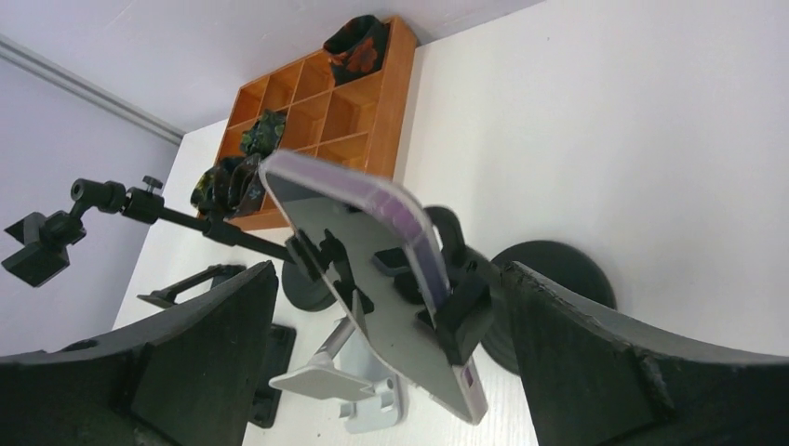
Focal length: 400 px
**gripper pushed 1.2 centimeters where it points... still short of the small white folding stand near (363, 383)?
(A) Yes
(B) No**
A

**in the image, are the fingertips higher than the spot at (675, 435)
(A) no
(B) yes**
B

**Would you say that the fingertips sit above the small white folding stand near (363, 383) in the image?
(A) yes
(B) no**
A

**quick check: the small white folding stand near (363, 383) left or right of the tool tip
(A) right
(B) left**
B

